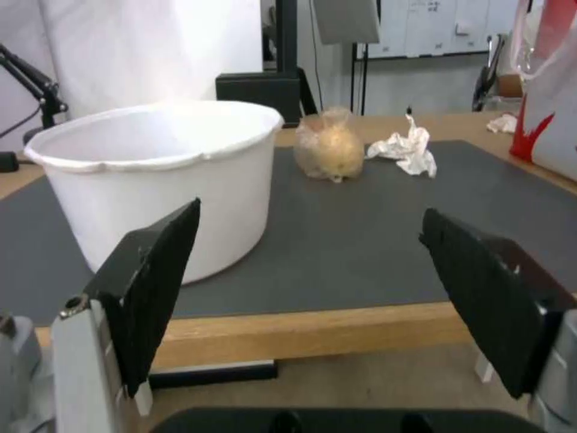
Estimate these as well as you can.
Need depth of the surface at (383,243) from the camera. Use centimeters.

The camera is 30 cm from the surface at (383,243).

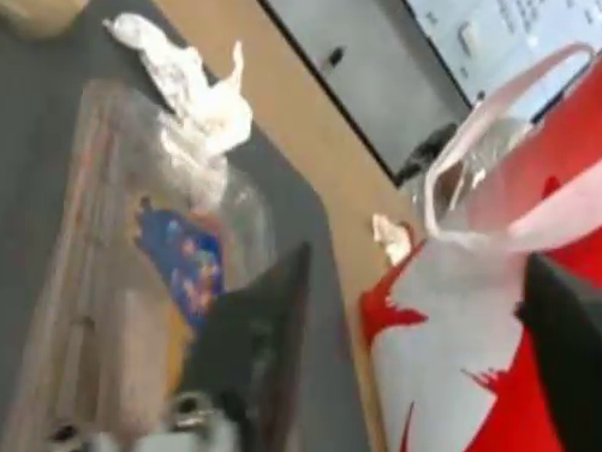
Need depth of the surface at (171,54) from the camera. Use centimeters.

The camera is 40 cm from the surface at (171,54).

